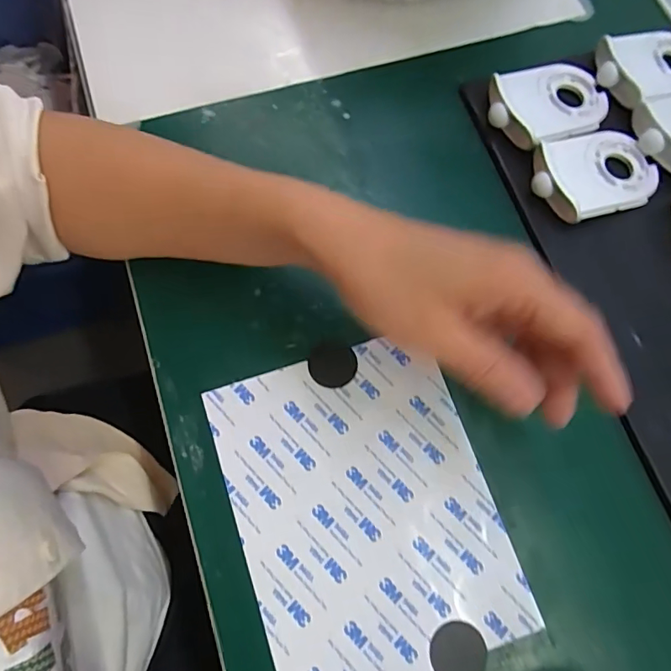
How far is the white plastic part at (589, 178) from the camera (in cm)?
31.9
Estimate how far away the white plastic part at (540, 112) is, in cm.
33.0
